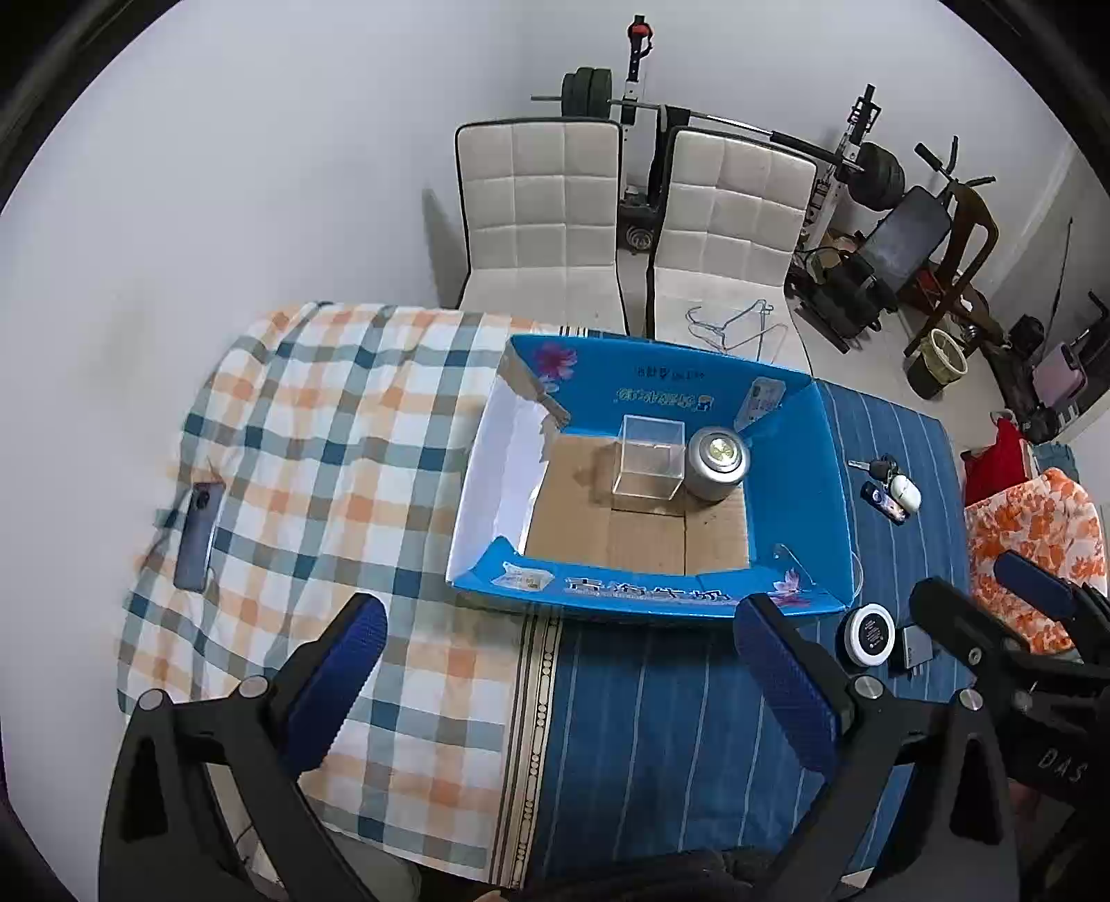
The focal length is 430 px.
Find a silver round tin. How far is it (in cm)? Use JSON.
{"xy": [719, 461], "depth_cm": 40.1}
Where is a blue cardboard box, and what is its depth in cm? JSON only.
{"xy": [560, 393], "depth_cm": 44.5}
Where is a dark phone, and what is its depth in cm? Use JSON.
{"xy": [868, 492], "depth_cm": 43.9}
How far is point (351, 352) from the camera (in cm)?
52.2
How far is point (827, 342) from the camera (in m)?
1.52
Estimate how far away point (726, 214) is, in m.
0.89
